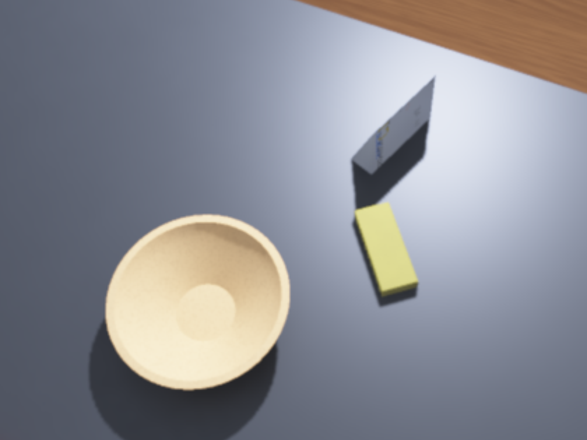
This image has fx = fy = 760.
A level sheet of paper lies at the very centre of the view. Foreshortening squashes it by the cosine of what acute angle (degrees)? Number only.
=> 28
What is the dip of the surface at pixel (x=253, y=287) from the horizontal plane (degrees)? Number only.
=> 37
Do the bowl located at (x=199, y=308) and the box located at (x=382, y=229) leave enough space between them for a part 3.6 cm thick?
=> Yes.
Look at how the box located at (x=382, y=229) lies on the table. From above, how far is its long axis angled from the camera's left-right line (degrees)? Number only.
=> 76
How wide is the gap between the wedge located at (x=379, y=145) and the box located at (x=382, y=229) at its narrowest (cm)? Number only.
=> 3.0
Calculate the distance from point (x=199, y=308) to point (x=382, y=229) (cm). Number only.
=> 13.4
